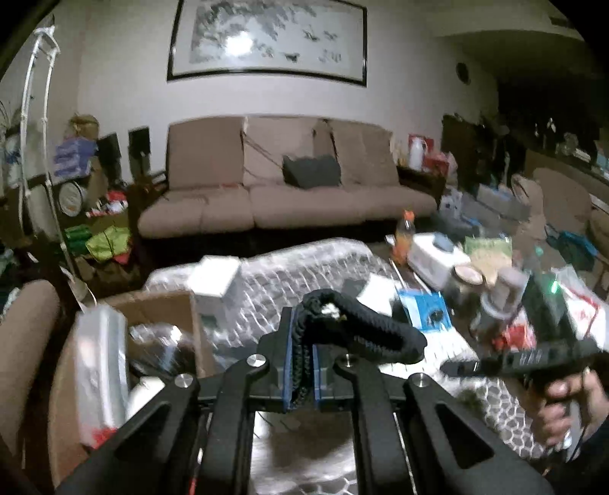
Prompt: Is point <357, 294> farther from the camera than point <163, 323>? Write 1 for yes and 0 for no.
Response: 1

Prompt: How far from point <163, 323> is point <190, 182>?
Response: 138.6 cm.

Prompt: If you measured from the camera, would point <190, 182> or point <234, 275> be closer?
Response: Point <234, 275>.

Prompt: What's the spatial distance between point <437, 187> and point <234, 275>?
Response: 164.2 cm.

